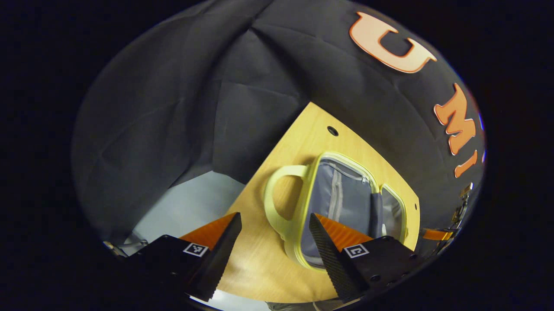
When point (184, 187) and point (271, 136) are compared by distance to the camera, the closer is point (271, 136).
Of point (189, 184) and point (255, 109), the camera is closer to point (255, 109).
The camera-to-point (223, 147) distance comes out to 83.8 centimetres.
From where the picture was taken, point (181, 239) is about 6.5 centimetres away.
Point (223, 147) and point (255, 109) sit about 37.5 centimetres from each other.
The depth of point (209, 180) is 110.4 centimetres.
